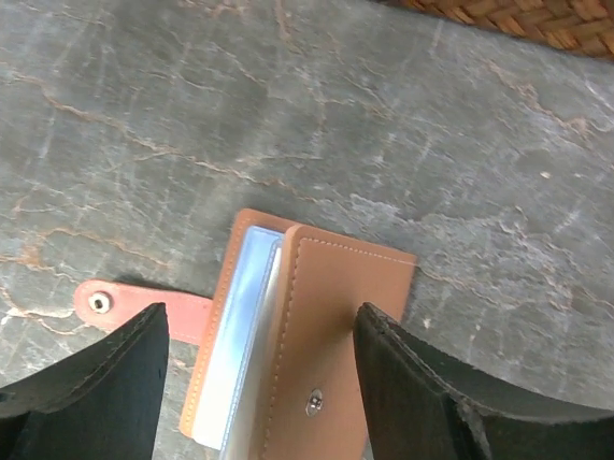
Question: do i go right to grab the brown cover seen at (343, 273)?
Answer: yes

Question: How far forward must the end effector still travel before its fingertips draw level with the brown cover seen at (343, 273)? Answer in a sentence.
Answer: The axial distance from the jaws to the brown cover seen at (343, 273) is 1.0 centimetres.

